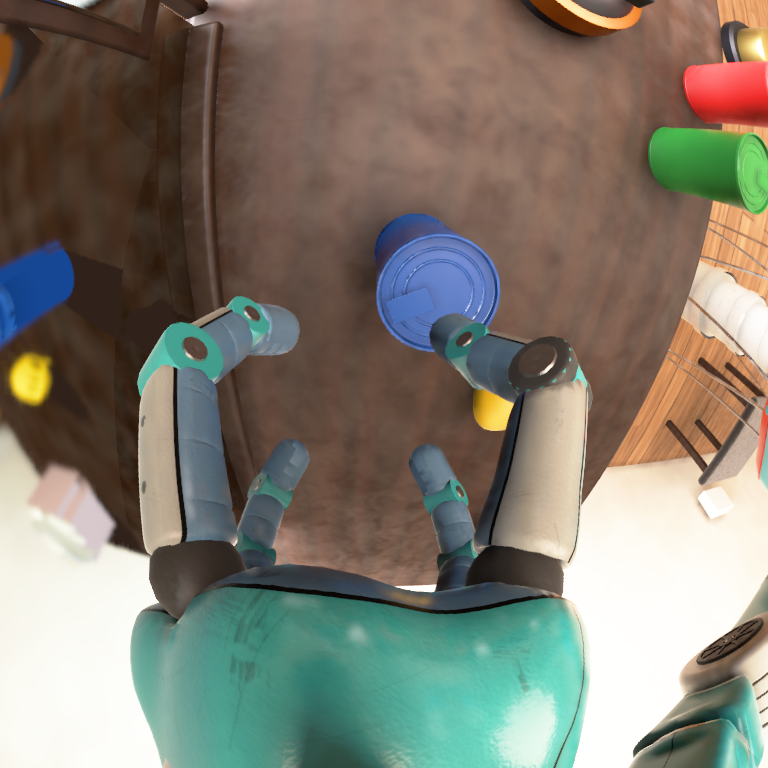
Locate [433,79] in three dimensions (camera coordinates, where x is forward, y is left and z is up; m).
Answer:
(0.186, -0.037, 0.230)

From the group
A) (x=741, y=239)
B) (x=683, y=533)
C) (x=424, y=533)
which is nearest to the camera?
(x=424, y=533)

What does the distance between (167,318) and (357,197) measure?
0.578ft

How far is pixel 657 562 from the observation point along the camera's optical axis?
1.064 meters

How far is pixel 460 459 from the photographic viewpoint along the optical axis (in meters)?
0.403

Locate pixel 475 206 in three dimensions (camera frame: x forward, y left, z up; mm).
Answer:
(245, -74, 143)

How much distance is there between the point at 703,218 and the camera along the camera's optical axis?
230 mm

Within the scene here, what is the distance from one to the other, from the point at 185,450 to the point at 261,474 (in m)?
0.088

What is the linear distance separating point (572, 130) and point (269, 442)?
17.32 inches

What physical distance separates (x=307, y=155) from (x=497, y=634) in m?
0.286

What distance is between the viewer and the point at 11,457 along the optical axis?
8.3 cm

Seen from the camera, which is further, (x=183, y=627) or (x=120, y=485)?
(x=120, y=485)

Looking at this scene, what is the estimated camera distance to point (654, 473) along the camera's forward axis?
153.9 cm

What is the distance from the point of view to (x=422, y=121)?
0.206m

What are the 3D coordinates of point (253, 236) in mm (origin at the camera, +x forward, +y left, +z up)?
(252, 108, 122)

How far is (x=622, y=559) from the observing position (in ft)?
3.641

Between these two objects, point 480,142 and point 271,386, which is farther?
point 271,386

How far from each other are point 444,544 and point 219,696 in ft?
0.350

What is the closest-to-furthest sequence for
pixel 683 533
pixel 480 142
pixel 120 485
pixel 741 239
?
1. pixel 120 485
2. pixel 480 142
3. pixel 741 239
4. pixel 683 533

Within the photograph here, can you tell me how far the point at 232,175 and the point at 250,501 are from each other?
0.245m

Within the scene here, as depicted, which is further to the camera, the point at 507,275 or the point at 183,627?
the point at 507,275

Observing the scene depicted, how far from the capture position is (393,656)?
0.98 inches

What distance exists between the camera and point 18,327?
88 millimetres
